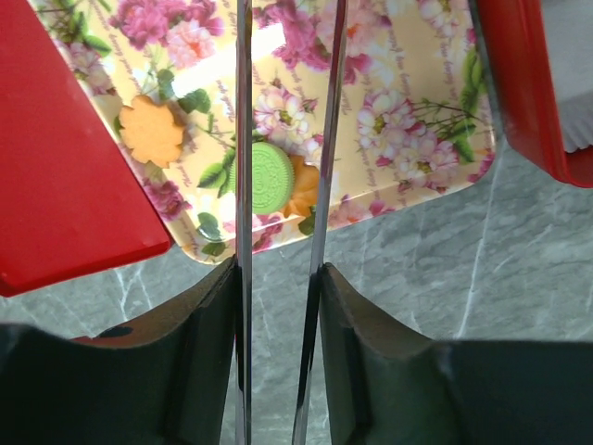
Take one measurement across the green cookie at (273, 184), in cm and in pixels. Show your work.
True span ≈ 3.9 cm
Edge pixels: (273, 146), (273, 212)
Span in the image = 212 - 146 = 66 px
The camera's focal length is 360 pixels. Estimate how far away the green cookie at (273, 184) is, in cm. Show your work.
Distance = focal length × true span / span in the image = 360 × 3.9 / 66 = 21.3 cm
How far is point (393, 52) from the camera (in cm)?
19.4
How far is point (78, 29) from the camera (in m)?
0.22
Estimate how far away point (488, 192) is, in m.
0.22
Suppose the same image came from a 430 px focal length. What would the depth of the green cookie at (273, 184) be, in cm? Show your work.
Distance = focal length × true span / span in the image = 430 × 3.9 / 66 = 25.4 cm
